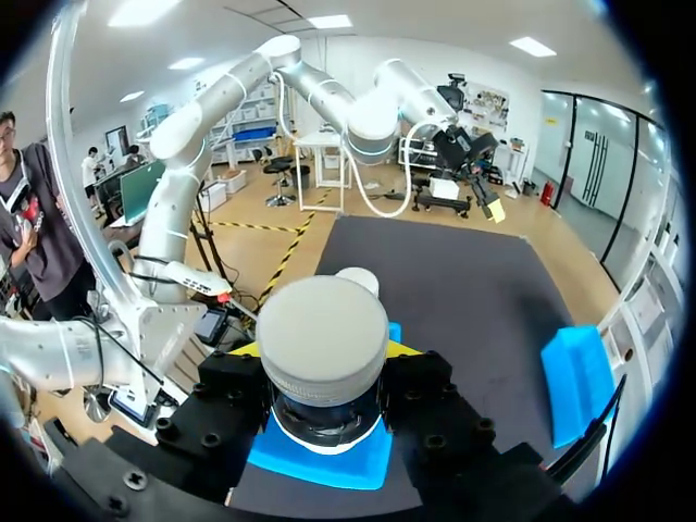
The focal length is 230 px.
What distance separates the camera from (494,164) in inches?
131.75

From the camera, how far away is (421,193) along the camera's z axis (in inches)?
94.25

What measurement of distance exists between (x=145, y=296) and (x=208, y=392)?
0.434 meters

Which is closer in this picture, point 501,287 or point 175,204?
point 175,204

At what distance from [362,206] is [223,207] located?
5.415 ft

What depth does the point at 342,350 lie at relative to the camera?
0.065 meters

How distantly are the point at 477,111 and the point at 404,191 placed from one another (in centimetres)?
246.5

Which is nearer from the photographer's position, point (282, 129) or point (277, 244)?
point (277, 244)

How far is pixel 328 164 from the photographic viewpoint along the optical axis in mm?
3240

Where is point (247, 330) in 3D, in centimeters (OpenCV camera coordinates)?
(-44.4, 37.8, 105.6)

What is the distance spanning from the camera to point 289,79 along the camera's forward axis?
478 mm

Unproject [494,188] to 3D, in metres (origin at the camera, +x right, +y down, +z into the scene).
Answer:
(2.655, -1.112, 3.078)

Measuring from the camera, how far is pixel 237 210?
7.920 ft

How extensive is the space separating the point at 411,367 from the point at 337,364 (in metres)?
0.034

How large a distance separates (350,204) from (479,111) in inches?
126.37

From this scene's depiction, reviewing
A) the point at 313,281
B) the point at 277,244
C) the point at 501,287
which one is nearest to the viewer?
the point at 313,281

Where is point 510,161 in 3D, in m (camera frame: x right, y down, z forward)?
(3.383, -1.811, 3.226)

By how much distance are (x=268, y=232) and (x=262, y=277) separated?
1.947ft

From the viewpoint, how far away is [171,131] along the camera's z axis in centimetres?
34.1

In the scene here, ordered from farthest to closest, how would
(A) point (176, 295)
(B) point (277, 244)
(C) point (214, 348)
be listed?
(B) point (277, 244) > (C) point (214, 348) > (A) point (176, 295)

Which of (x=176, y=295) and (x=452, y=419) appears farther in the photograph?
(x=176, y=295)

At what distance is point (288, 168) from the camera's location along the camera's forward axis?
92.92 inches

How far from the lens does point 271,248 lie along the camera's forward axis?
183.0 cm
